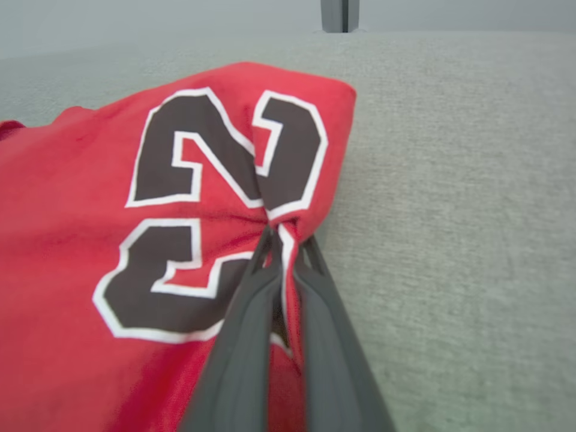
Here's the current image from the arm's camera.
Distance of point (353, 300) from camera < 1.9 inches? No
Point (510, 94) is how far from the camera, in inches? 6.3 inches
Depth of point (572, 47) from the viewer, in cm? 19.1 centimeters
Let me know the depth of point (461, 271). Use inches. 4.1 inches
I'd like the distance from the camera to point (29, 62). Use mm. 325 millimeters
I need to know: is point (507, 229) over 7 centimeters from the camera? Yes
